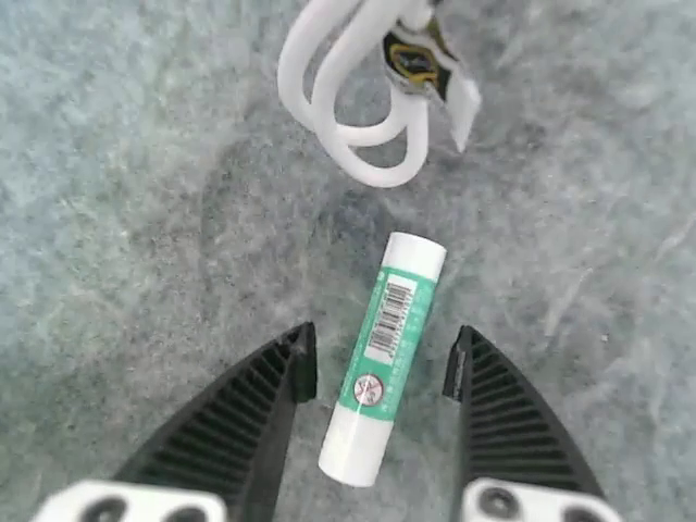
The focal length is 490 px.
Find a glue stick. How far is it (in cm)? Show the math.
Pixel: (383, 315)
Opposite edges: (342, 483), (419, 237)
Size in pixels = √((419 - 342)² + (483 - 237)²) = 258 px
Real size ≈ 8.0 cm
Depth = focal length · real size / size in pixels = 490 · 8.0 / 258 = 15.2 cm
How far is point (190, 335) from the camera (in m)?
0.17
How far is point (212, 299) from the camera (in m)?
0.17
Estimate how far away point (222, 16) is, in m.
0.18
